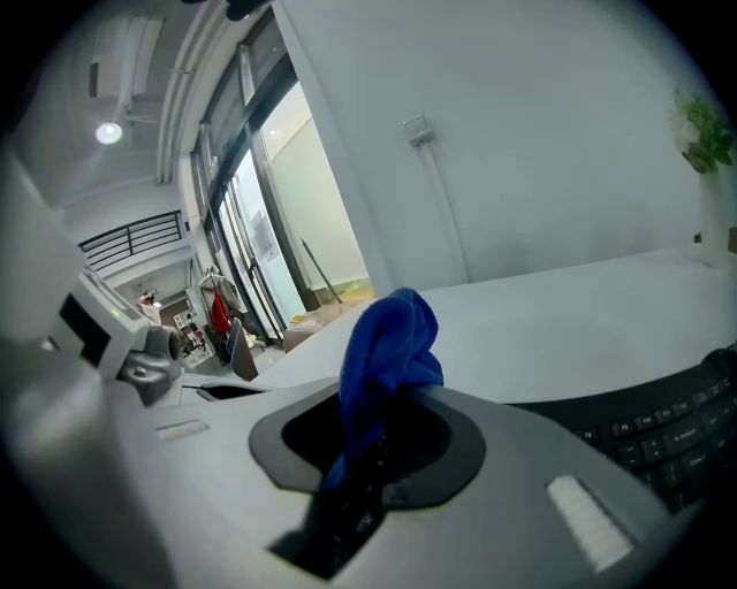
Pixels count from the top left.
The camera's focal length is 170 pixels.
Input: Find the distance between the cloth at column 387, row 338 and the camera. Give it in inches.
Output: Approximately 3.1 in
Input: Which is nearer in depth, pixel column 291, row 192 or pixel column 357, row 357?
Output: Pixel column 357, row 357
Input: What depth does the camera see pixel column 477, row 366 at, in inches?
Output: Approximately 7.0 in
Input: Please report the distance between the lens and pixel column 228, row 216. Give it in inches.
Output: Approximately 75.0 in
